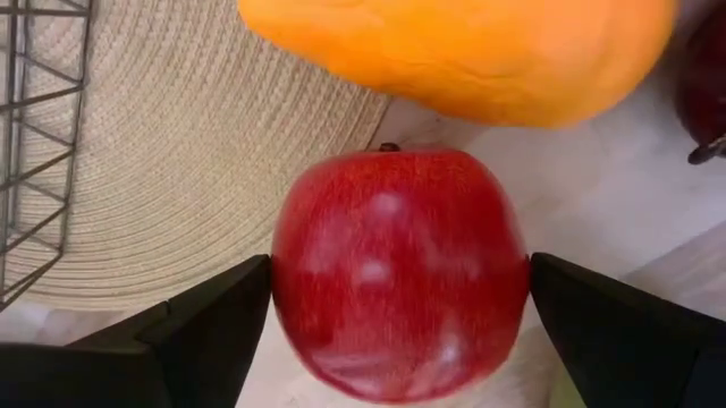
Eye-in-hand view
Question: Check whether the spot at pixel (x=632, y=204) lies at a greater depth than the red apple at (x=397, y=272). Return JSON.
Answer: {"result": true}

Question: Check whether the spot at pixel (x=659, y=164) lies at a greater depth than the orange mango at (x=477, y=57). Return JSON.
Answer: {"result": true}

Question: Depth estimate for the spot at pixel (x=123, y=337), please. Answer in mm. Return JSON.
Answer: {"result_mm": 60}

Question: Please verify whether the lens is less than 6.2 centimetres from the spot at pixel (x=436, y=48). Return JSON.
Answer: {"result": false}

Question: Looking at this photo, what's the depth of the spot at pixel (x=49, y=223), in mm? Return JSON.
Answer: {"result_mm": 173}

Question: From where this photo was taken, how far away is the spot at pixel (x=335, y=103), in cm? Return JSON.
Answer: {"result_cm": 14.1}

